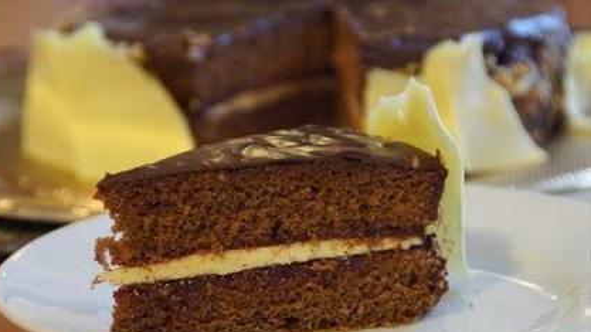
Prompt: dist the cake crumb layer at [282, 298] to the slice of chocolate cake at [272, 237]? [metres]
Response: Approximately 0.019 m.

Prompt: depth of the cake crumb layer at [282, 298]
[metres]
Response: Depth: 0.536 m.

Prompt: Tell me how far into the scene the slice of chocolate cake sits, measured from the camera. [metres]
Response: That's 0.537 m.

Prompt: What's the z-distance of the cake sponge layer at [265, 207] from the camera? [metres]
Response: I'd say 0.533 m.

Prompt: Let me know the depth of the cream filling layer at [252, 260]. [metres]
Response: 0.537 m or so.

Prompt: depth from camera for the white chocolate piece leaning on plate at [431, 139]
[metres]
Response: I'd estimate 0.546 m.

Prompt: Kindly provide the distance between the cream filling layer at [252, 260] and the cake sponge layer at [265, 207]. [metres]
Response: Approximately 0.017 m.

